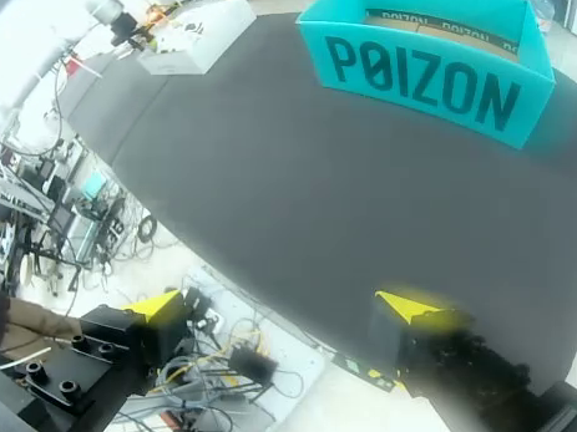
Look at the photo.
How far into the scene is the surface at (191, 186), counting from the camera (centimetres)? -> Close to 51.4 centimetres.
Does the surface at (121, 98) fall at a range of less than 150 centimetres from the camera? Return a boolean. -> True
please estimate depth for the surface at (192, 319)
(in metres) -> It's roughly 1.115 metres from the lens.
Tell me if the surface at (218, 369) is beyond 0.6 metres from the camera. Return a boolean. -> True
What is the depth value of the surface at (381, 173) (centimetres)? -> Roughly 37.9 centimetres from the viewpoint.
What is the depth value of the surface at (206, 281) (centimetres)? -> 118.6 centimetres from the camera.
